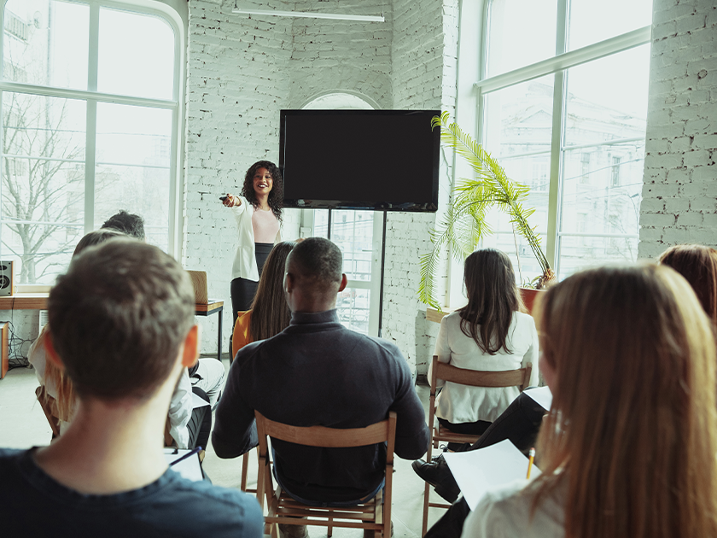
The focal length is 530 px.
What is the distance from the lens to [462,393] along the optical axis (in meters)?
2.36

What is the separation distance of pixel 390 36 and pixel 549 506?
16.7 feet

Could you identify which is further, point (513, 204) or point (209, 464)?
point (513, 204)

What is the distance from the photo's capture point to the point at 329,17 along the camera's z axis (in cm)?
446

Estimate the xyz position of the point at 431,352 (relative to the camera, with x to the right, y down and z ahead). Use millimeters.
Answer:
(645, 736, 4690)

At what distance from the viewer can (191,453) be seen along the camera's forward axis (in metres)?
1.02

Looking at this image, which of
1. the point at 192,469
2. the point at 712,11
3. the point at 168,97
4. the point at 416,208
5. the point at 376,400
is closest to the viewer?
the point at 192,469

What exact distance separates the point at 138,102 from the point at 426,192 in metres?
3.47

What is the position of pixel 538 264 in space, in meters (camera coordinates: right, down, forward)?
(1.35, -0.04, 4.00)

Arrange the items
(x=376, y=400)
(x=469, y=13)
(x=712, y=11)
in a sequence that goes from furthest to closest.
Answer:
1. (x=469, y=13)
2. (x=712, y=11)
3. (x=376, y=400)

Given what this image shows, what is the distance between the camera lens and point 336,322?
166 cm

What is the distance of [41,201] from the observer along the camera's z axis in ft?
16.3

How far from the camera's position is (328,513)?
5.57ft

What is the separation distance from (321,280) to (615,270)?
1.08m

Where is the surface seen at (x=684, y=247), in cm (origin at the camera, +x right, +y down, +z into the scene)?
(96, -6, 157)

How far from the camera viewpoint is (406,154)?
3.27m

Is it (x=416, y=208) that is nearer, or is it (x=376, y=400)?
(x=376, y=400)

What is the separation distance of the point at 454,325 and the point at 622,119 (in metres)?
1.96

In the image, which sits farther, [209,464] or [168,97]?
[168,97]

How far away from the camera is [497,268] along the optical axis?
2320 mm

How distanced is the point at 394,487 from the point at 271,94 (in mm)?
3984

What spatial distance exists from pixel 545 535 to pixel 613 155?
3.23 m

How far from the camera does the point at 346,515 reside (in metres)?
1.68
